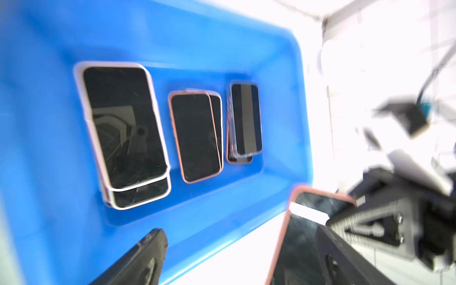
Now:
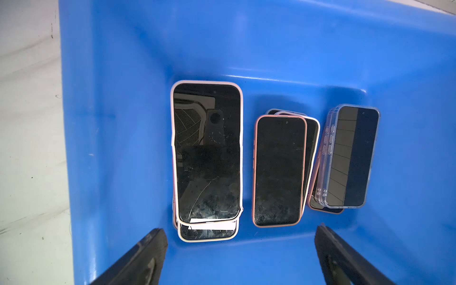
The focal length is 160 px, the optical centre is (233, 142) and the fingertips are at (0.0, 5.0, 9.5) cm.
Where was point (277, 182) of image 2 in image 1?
[197, 144]
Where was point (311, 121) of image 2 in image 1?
[213, 94]
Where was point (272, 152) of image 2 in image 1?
[187, 121]
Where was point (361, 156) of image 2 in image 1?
[252, 117]
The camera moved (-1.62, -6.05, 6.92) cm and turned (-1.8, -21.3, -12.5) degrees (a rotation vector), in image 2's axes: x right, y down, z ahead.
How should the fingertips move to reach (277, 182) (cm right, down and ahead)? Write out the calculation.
Same point in image 1: (197, 144)
Lens distortion: small
With the camera's turn undone = (197, 144) rotated by (1.8, 21.3, 12.5) degrees = (258, 138)
Shift in y = 138 - 182 = -44 px
Pixels from centre = 138 - 142 = -4 px
Depth = (focal length · move down - pixels from centre · move ahead) / shift = (160 · (-6.05) - (-4) · 6.92) / (-44) = (-968 - (-27.68)) / (-44) = -940.32 / (-44) = 21.4 cm
Right of the camera ≈ 5.9 cm
Down from the camera ≈ 5.0 cm
Offset = (right, down, depth) - fingertips = (5.9, 5.0, 21.4) - (0.0, 5.0, 9.5) = (5.9, 0.0, 11.9) cm
If I closed now, would that point be between the fingertips? no
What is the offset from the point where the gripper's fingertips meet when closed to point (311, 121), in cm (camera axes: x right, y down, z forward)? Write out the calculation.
Same point in image 1: (213, 94)
Lens distortion: small, but non-square pixels can throw off triangulation
Depth ≈ 22.5 cm
Right of the camera ≈ 10.9 cm
Down from the camera ≈ -2.8 cm
Offset = (right, down, depth) - fingertips = (10.9, -2.8, 22.5) - (0.0, 5.0, 9.5) = (10.9, -7.8, 13.0) cm
If I closed now, would that point be between the fingertips? no
